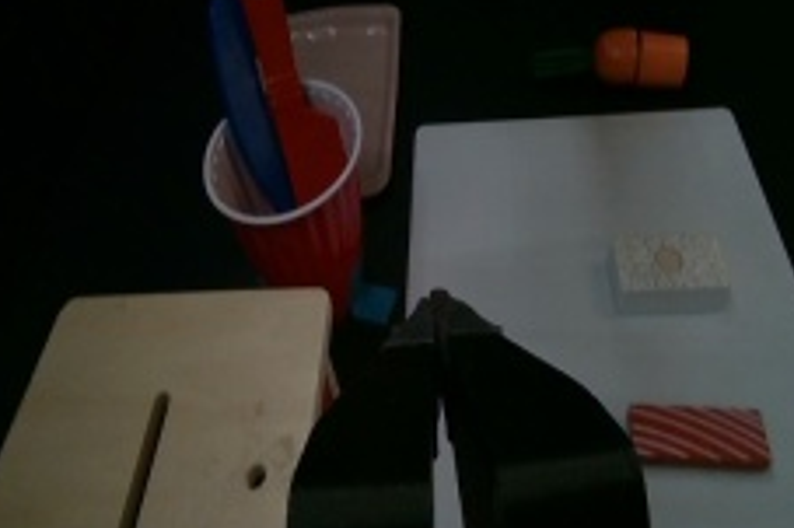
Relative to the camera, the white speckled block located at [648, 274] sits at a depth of 36.4 cm.
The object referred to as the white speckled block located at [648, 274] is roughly 7.2 cm long.
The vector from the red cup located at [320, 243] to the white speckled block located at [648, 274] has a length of 21.5 cm.
